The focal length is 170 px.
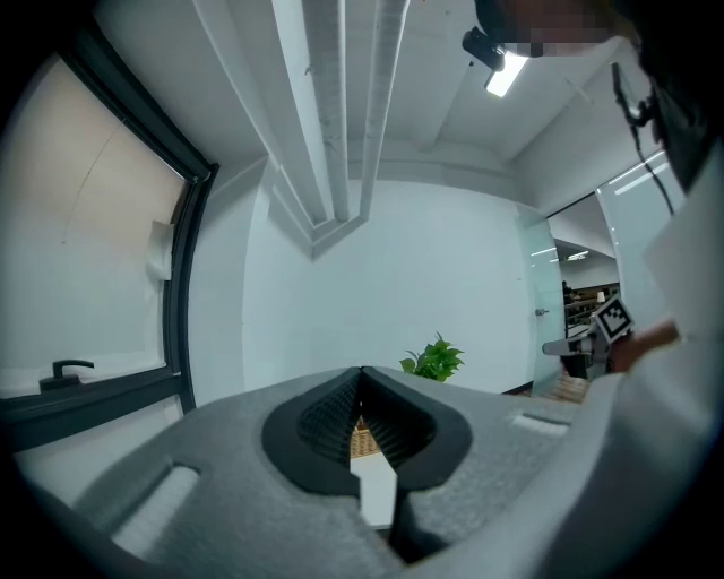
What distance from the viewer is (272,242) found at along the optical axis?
0.775m

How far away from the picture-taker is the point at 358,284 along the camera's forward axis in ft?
5.001

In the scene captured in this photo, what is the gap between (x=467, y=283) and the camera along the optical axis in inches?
61.69

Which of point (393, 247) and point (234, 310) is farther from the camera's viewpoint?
point (393, 247)

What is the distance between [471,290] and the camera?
1.560 meters

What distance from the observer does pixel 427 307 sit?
1518 millimetres

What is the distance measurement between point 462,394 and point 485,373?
2100mm

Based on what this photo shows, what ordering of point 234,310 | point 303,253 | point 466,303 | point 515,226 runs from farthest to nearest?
point 515,226 > point 466,303 > point 303,253 > point 234,310

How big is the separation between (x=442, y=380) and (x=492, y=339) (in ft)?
4.581

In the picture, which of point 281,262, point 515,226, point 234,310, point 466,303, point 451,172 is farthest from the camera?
point 451,172

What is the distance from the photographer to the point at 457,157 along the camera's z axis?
6.373ft

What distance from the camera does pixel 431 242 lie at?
160.6cm

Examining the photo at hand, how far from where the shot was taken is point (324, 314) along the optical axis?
1.476 meters

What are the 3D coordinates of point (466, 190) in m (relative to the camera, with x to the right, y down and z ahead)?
(1.297, -1.175, 1.735)

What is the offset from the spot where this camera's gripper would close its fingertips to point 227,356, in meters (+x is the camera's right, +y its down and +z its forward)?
(-0.439, 0.176, 0.341)

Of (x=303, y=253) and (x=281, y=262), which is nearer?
(x=281, y=262)

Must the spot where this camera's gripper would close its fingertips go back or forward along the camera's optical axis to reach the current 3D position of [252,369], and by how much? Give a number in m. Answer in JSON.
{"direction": "forward", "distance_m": 0.389}

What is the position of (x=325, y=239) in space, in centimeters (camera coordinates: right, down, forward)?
(-33.5, -45.0, 157.7)

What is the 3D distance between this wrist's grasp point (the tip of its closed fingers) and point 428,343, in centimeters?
157.4

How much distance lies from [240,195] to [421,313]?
153.4 centimetres

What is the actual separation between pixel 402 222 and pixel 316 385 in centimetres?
175.1

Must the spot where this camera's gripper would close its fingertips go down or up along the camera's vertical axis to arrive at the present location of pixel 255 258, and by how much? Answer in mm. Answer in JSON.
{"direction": "up", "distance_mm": 153}

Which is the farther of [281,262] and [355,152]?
[355,152]

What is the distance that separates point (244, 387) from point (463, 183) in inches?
112.46

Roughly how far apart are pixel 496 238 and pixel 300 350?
232.5 cm

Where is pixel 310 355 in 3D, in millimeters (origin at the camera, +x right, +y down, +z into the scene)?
(-439, 610, 1411)

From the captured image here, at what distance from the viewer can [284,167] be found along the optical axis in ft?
2.738
